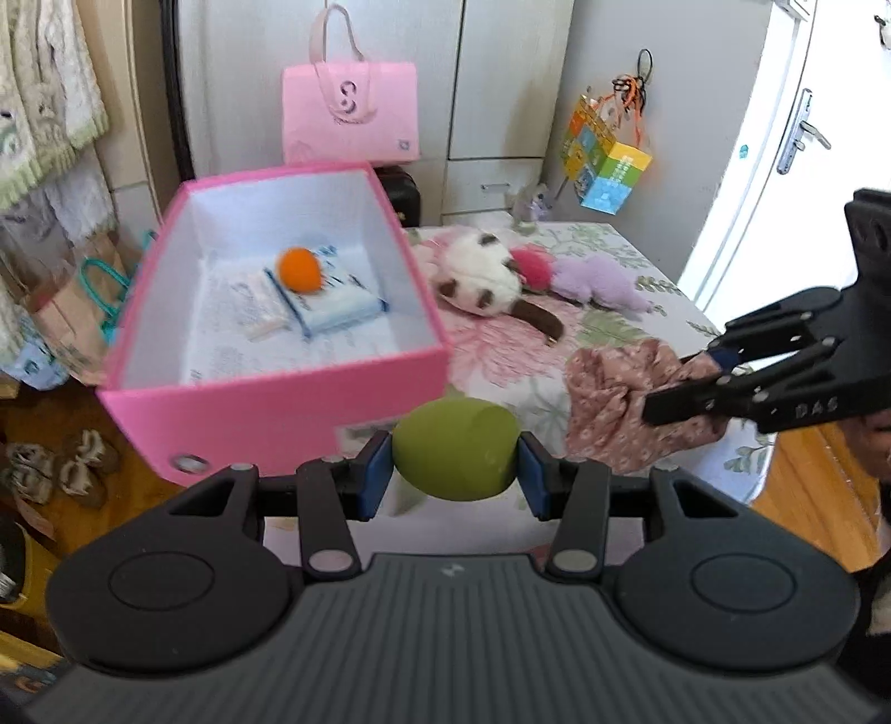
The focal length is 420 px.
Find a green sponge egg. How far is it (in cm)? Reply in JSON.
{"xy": [453, 446], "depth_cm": 12.5}
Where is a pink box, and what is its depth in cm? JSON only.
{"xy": [199, 398], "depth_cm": 18.5}
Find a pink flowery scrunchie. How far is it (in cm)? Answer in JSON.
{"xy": [607, 380], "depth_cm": 21.5}
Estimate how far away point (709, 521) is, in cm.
6.4
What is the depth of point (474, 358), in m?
0.37
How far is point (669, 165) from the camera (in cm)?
77.6
